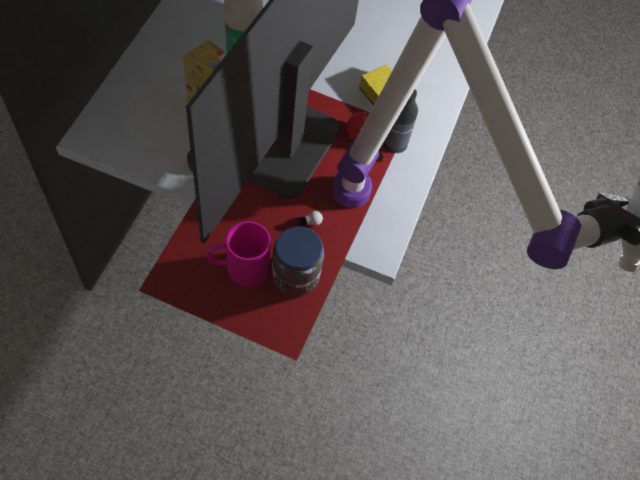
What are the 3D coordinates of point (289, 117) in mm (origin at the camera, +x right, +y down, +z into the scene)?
(-57, -228, 1423)

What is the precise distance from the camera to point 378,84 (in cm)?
160.4

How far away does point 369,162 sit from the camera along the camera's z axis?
1393 millimetres

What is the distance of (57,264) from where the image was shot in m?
2.16

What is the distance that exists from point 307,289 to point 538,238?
0.48m

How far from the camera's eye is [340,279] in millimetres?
2212

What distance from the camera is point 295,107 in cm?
139.6

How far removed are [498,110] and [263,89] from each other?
0.42 metres

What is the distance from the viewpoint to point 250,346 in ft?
6.86

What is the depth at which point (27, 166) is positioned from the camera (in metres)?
2.31

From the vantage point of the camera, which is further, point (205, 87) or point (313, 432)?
point (313, 432)

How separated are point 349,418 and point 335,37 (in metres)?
1.00

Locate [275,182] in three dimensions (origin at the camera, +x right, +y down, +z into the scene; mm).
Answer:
(-87, -113, 1502)

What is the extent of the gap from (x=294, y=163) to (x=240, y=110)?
0.33 m

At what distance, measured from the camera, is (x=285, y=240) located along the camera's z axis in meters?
1.33

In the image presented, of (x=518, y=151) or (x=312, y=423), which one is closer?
(x=518, y=151)

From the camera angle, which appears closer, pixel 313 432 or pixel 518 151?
pixel 518 151
